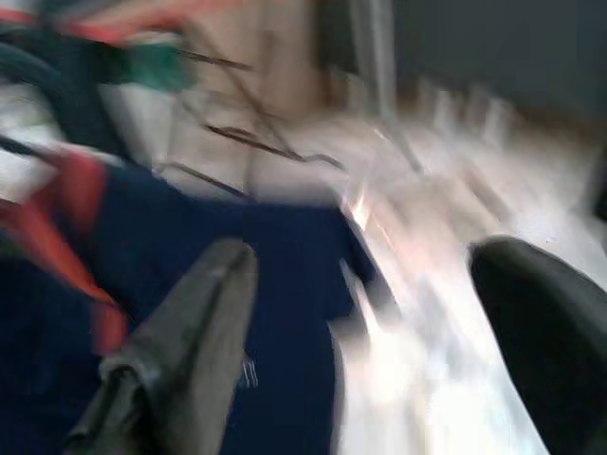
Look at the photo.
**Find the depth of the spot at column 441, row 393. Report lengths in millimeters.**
~780 mm

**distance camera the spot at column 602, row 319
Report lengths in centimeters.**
~6.4 cm

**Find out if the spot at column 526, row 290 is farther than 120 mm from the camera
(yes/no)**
no

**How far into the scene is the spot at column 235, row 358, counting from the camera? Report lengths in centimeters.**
~8.1 cm

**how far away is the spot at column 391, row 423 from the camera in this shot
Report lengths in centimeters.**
~75.3 cm

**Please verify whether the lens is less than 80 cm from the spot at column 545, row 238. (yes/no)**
no

